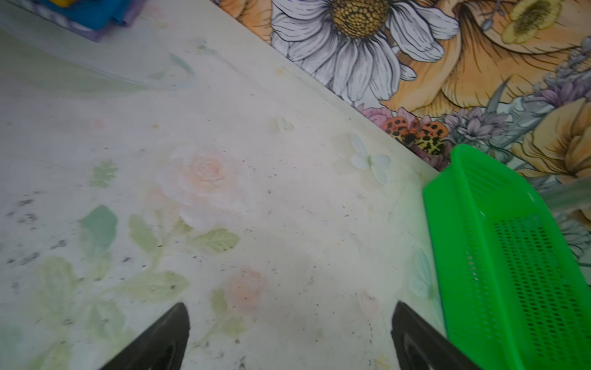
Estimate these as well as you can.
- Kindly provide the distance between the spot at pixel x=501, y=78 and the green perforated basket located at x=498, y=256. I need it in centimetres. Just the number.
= 32.9
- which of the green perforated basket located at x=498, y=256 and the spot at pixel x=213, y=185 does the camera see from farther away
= green perforated basket located at x=498, y=256
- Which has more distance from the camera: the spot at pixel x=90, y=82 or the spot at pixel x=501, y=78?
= spot at pixel x=501, y=78
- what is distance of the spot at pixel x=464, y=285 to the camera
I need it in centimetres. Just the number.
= 30.2
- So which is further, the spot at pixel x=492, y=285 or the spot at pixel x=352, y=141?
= spot at pixel x=352, y=141
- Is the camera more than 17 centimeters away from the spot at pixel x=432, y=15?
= yes
